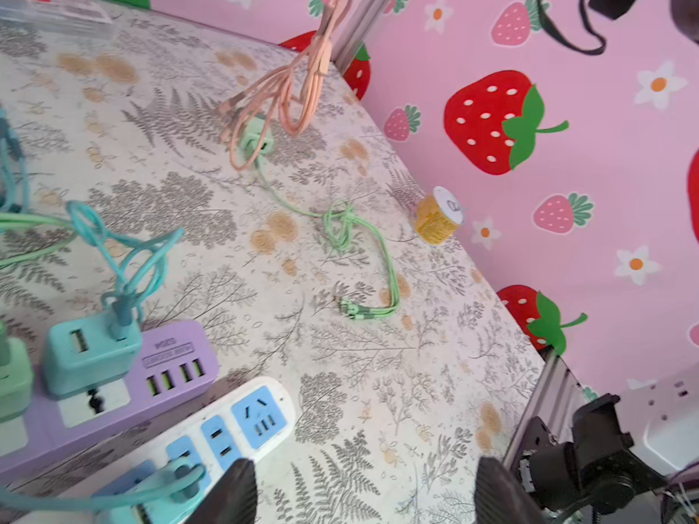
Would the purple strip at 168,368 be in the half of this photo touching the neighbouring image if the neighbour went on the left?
yes
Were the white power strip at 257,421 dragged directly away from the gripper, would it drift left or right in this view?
left
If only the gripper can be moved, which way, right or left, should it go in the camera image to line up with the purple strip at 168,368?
left
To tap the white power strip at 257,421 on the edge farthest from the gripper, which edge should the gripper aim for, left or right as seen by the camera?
left
